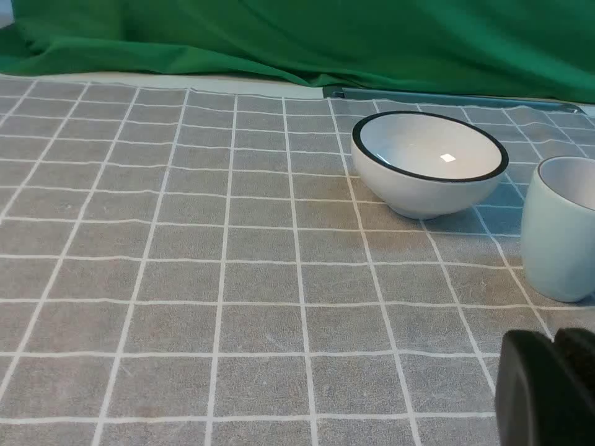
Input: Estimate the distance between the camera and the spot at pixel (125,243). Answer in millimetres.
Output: Approx. 365 mm.
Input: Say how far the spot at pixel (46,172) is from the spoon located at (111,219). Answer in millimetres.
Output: Not in this picture.
